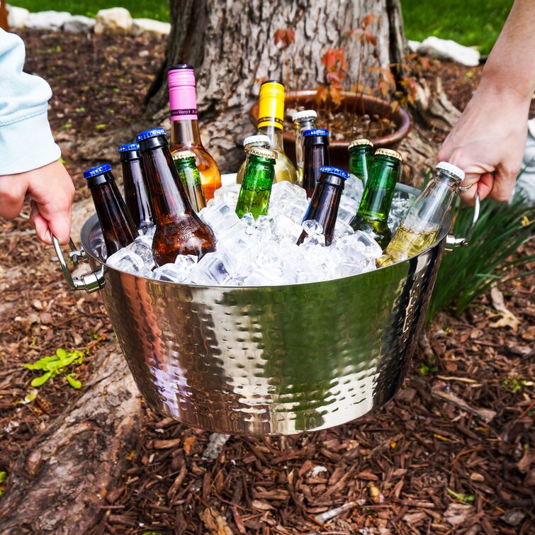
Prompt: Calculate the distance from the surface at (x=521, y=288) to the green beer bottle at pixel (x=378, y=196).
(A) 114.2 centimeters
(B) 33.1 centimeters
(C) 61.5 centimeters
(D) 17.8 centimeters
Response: C

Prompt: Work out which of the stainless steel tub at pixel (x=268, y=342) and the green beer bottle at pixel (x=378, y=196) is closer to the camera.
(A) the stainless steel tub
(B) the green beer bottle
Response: A

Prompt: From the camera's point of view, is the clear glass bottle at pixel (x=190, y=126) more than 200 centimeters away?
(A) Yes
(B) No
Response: B

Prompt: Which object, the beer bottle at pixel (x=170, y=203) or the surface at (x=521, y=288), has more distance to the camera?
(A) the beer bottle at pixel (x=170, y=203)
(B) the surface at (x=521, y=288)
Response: B

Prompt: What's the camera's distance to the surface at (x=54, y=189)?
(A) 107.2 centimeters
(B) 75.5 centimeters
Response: B

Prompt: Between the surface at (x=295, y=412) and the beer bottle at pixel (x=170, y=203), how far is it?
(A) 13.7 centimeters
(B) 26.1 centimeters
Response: B

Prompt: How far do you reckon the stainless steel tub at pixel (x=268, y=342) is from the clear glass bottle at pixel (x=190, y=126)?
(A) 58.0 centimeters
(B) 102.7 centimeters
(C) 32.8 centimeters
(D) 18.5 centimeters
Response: C

